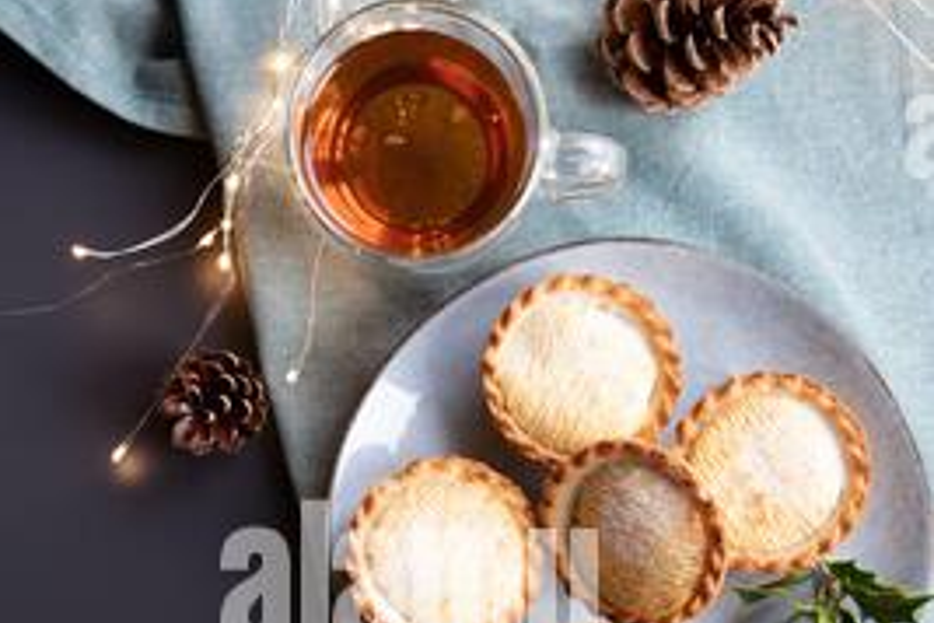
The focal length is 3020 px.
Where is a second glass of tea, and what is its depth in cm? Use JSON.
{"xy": [432, 134], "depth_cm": 101.4}
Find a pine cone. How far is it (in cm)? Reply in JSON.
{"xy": [690, 29], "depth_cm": 98.9}
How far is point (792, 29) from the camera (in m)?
1.024
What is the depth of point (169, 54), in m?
1.031
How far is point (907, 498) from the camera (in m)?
1.012
